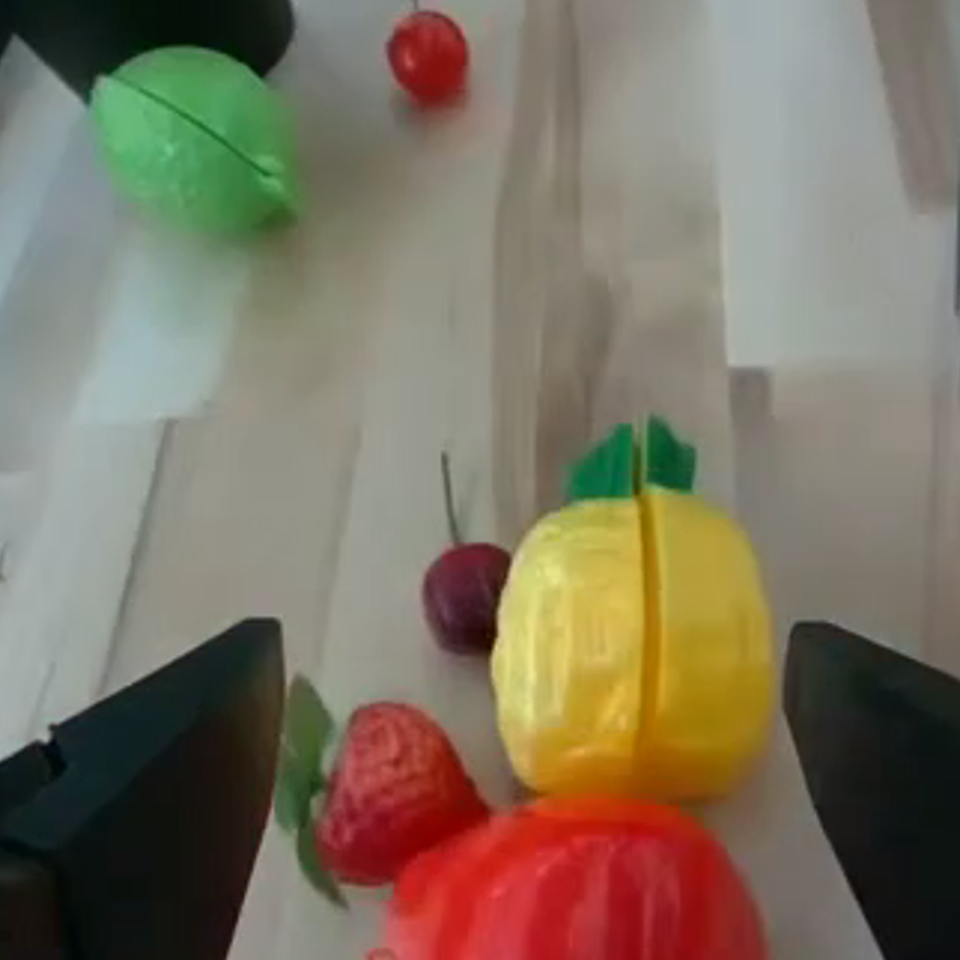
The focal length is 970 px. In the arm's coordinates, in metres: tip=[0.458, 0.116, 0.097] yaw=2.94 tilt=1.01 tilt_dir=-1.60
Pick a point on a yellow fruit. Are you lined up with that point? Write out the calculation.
Yellow fruit: at (636, 648)
Spot straight below the gripper: (600, 795)
Gap right in the picture ≈ 0.008 m
Gap up in the picture ≈ 0.021 m
Picture right, in the arm's axes = (cos(yaw), sin(yaw)) = (cos(2.94), sin(2.94)) = (-0.980, 0.200)
Picture up, in the arm's axes = (-sin(yaw), cos(yaw)) = (-0.200, -0.980)
Move = gap right × picture right + gap up × picture up = 0.008 × (-0.980, 0.200) + 0.021 × (-0.200, -0.980) = (-0.012, -0.019) m
Target = tip + move = (0.458, 0.116) + (-0.012, -0.019) = (0.446, 0.097) m
Distance to move = √((-0.012)² + (-0.019)²) = 0.022 m
Lined up (within 0.02 m)? 0.022 ≥ 0.02, so no
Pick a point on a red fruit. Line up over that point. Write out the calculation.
Red fruit: at (576, 907)
Spot straight below the gripper: (600, 795)
Gap right in the picture ≈ -0.003 m
Gap up in the picture ≈ -0.018 m
Picture right, in the arm's axes = (cos(yaw), sin(yaw)) = (cos(2.94), sin(2.94)) = (-0.980, 0.200)
Picture up, in the arm's axes = (-sin(yaw), cos(yaw)) = (-0.200, -0.980)
Move = gap right × picture right + gap up × picture up = -0.003 × (-0.980, 0.200) + (-0.018) × (-0.200, -0.980) = (0.007, 0.017) m
Target = tip + move = (0.458, 0.116) + (0.007, 0.017) = (0.465, 0.133) m
Distance to move = √(0.007² + 0.017²) = 0.018 m
Already lined up (within 0.02 m)? 0.018 < 0.02, so yes
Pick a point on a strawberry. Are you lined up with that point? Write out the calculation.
Strawberry: at (380, 797)
Spot straight below the gripper: (600, 795)
Gap right in the picture ≈ -0.039 m
Gap up in the picture ≈ 0.006 m
Picture right, in the arm's axes = (cos(yaw), sin(yaw)) = (cos(2.94), sin(2.94)) = (-0.980, 0.200)
Picture up, in the arm's axes = (-sin(yaw), cos(yaw)) = (-0.200, -0.980)
Move = gap right × picture right + gap up × picture up = -0.039 × (-0.980, 0.200) + 0.006 × (-0.200, -0.980) = (0.037, -0.014) m
Target = tip + move = (0.458, 0.116) + (0.037, -0.014) = (0.495, 0.102) m
Distance to move = √(0.037² + (-0.014)²) = 0.040 m
Lined up (within 0.02 m)? 0.040 ≥ 0.02, so no
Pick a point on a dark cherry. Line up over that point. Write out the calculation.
Dark cherry: at (466, 594)
Spot straight below the gripper: (600, 795)
Gap right in the picture ≈ -0.025 m
Gap up in the picture ≈ 0.047 m
Picture right, in the arm's axes = (cos(yaw), sin(yaw)) = (cos(2.94), sin(2.94)) = (-0.980, 0.200)
Picture up, in the arm's axes = (-sin(yaw), cos(yaw)) = (-0.200, -0.980)
Move = gap right × picture right + gap up × picture up = -0.025 × (-0.980, 0.200) + 0.047 × (-0.200, -0.980) = (0.015, -0.051) m
Target = tip + move = (0.458, 0.116) + (0.015, -0.051) = (0.473, 0.065) m
Distance to move = √(0.015² + (-0.051)²) = 0.053 m
Already lined up (within 0.02 m)? 0.053 ≥ 0.02, so no
